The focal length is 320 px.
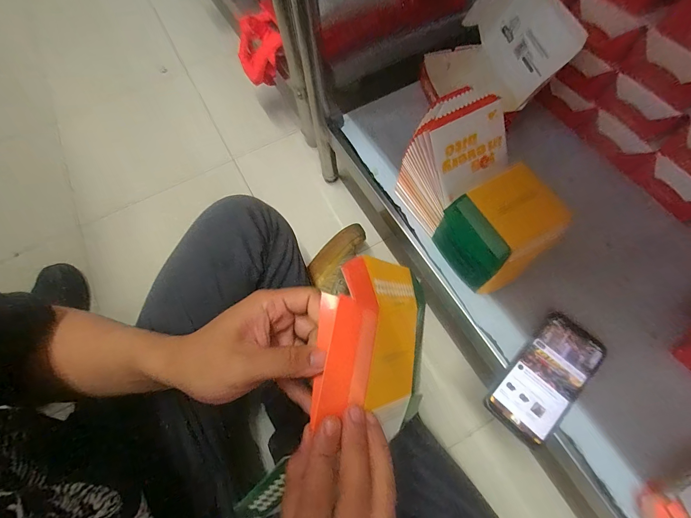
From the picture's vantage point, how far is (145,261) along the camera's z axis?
90.2 centimetres

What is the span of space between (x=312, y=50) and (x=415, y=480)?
0.644 metres

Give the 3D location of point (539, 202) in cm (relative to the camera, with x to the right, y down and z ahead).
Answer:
(23.0, -6.6, 38.4)

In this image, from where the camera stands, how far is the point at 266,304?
0.884 ft

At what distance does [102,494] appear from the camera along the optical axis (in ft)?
0.855

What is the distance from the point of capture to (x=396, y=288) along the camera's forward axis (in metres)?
0.315

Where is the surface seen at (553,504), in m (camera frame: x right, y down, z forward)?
(0.313, 0.369, 0.488)

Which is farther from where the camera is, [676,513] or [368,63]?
[368,63]

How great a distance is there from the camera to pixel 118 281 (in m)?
0.879

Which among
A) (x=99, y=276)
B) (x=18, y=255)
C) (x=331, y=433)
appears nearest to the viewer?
(x=331, y=433)

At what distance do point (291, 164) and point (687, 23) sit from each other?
0.770m

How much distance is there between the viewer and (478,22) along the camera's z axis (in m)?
0.593

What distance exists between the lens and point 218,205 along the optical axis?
480 millimetres

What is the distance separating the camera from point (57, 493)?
0.757 ft

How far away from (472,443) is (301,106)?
755 millimetres

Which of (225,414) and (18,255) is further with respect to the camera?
(18,255)

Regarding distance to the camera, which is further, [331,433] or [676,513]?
[676,513]

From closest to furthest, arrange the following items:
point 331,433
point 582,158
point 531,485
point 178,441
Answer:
point 331,433 < point 178,441 < point 531,485 < point 582,158

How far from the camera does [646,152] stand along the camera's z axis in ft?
1.699

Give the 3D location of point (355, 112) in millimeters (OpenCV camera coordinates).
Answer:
(20, -299, 661)

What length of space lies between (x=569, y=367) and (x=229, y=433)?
1.563ft

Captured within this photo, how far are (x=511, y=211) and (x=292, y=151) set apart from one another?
0.649 m

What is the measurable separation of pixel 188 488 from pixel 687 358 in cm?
66.7
